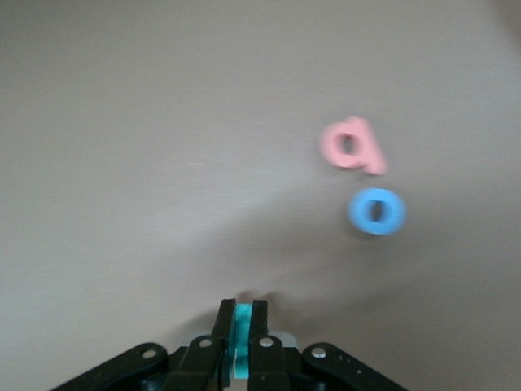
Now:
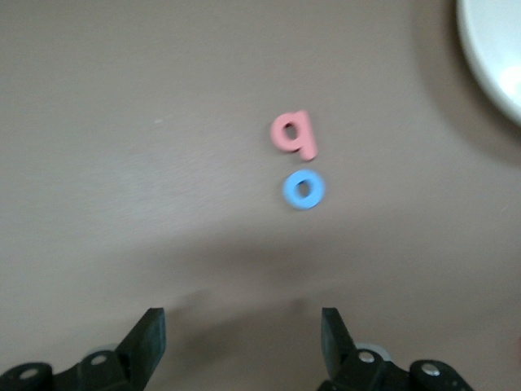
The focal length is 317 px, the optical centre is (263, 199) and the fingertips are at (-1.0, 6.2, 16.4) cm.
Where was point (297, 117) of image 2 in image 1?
[354, 127]
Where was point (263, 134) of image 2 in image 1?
[314, 152]
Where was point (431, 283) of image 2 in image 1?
out of view
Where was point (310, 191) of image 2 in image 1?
[387, 216]
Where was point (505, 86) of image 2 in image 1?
out of view
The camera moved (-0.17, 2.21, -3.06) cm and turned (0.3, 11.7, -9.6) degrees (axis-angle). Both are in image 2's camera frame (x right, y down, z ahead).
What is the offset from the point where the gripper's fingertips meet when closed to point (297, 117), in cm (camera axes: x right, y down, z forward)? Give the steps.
Match in image 1: (354, 127)
Lens distortion: small
With the camera's turn undone = (354, 127) rotated by (-0.3, -11.7, 9.6) degrees = (297, 142)
Parallax in y = 142 - 117 = 25 px
Pixels from centre = 142 - 199 = -57 px
Depth = (focal length * move down - pixels from centre * move ahead) / parallax = (317 * 2.21 - (-57) * (-3.06)) / 25 = (700.57 - 174.42) / 25 = 526.15 / 25 = 21.0 cm
Right of the camera = (x - centre x) * depth / focal length = (297 - 263) * 21.0 / 317 = 2.3 cm
Down from the camera = (y - centre y) * depth / focal length = (117 - 199) * 21.0 / 317 = -5.4 cm
Offset = (right, down, depth) - fingertips = (2.3, -5.4, 21.0) - (-1.0, 6.2, 16.4) = (3.3, -11.6, 4.6) cm
Would the fingertips close on that exact spot? no
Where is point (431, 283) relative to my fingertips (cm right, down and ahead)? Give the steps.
Match in image 1: out of view, so can't triangulate
Depth: about 22.1 cm
Right of the camera: about 11.9 cm
Down from the camera: about 5.9 cm
Offset = (right, down, depth) - fingertips = (11.9, 5.9, 22.1) - (-1.0, 6.2, 16.4) = (12.9, -0.3, 5.7) cm
Would the fingertips close on that exact spot? no
